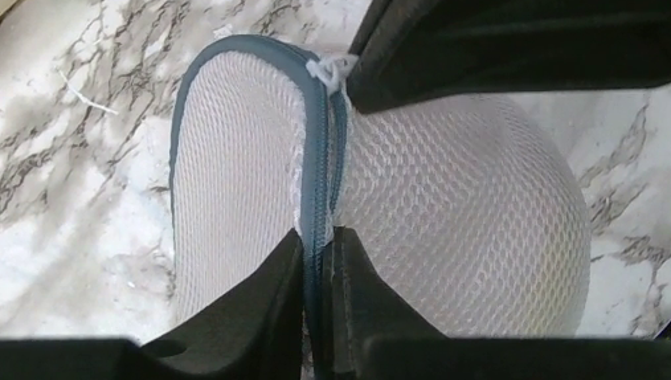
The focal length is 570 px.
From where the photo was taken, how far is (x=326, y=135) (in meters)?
0.142

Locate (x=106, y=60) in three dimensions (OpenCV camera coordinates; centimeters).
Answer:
(-12.5, -7.1, 31.1)

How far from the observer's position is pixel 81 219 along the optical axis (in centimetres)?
31.0

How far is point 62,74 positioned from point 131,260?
0.355 ft

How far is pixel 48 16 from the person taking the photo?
1.029 ft

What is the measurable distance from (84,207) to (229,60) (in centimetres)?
16.8

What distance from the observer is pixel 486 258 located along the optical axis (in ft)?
0.555

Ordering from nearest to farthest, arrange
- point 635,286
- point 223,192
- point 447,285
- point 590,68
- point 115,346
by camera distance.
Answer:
point 115,346, point 590,68, point 447,285, point 223,192, point 635,286

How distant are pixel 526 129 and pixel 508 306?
58 mm

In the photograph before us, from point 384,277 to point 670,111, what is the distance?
0.722 feet

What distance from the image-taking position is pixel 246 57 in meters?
0.175

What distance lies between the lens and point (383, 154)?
0.157 m

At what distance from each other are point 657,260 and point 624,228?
0.91 inches

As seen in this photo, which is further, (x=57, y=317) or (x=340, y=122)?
(x=57, y=317)

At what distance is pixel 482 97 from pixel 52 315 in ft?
0.837

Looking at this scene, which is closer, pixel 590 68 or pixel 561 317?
pixel 590 68

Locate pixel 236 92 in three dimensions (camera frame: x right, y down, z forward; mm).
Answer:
(-31, -31, 181)

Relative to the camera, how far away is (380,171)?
15.7cm

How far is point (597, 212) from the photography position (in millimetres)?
294

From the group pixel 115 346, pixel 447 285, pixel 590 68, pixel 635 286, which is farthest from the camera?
pixel 635 286

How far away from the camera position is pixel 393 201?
0.158 m

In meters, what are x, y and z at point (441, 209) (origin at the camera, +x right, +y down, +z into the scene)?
(0.030, 0.006, 0.164)

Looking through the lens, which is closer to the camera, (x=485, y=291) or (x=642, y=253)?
(x=485, y=291)
